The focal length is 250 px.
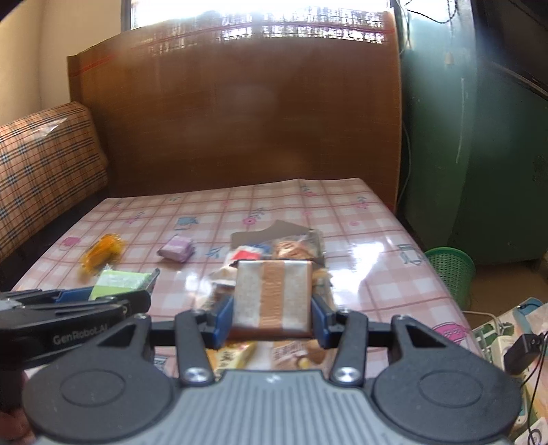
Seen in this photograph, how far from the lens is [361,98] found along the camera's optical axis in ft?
3.221

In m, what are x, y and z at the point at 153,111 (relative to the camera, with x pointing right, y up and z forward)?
(-0.587, 0.618, 1.018)

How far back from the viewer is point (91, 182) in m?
0.990

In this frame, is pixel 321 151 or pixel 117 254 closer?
pixel 117 254

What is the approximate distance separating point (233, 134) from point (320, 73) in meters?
0.483

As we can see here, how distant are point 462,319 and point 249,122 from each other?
3.529ft

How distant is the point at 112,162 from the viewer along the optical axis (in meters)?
1.121

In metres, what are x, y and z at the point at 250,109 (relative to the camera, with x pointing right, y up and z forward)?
(-0.111, 0.578, 1.028)

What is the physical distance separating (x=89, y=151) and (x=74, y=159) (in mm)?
110

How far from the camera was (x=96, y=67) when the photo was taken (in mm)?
869

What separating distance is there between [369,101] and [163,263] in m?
1.075

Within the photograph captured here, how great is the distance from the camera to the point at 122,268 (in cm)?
41.7

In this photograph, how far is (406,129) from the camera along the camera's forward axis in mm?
1009

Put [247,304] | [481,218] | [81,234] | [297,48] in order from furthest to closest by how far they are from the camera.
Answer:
[297,48]
[481,218]
[81,234]
[247,304]

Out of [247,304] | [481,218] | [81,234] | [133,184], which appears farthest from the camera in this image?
[133,184]

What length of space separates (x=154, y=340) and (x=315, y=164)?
1147 mm

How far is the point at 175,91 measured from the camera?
98.0 centimetres

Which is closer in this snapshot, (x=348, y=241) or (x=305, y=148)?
(x=348, y=241)

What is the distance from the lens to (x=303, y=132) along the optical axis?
1.074 metres

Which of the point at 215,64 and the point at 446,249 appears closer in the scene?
the point at 446,249

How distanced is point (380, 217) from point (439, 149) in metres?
0.541

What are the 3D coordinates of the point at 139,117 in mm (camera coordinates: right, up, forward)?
(-667, 600, 1027)

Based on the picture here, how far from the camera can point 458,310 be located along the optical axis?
297mm
